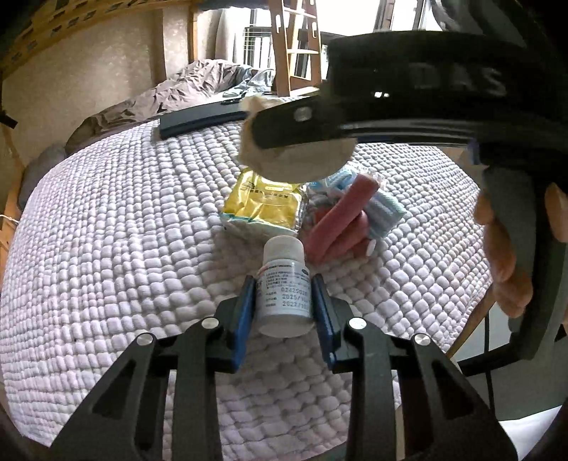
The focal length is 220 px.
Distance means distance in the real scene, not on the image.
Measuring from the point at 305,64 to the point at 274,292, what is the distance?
2.198 metres

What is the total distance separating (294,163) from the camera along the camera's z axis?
0.092m

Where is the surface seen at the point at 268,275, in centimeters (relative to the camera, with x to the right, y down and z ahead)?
(-0.7, 2.0, 10.1)

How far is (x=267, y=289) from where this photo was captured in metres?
0.095

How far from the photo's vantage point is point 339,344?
0.219 feet

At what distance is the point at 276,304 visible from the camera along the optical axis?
0.291 ft

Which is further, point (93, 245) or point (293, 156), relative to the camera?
point (93, 245)

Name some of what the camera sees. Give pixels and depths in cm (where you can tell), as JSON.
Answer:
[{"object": "white pill bottle", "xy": [284, 284], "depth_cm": 9.5}, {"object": "pink tube-shaped wrapper", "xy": [341, 223]}, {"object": "yellow foil packet", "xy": [265, 206]}, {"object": "blue face mask", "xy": [383, 209]}, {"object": "lilac quilted cover", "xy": [107, 248]}]

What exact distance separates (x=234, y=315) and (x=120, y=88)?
7.678 feet

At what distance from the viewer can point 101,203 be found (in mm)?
165

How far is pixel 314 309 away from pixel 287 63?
3.569 ft

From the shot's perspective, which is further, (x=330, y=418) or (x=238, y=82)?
(x=238, y=82)

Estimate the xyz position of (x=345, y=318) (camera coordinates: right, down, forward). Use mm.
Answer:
(24, 33, 78)

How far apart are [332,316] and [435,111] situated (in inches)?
2.94

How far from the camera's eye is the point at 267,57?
1.808 meters

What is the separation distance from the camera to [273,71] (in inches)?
51.01

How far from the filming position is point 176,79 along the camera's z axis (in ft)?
4.447

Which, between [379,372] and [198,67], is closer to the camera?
[379,372]
